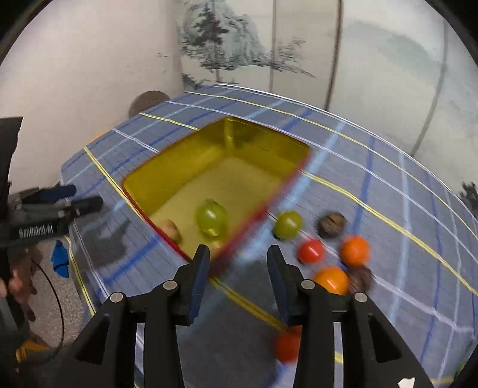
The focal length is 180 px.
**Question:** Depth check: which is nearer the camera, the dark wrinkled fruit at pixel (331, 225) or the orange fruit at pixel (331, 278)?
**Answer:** orange fruit

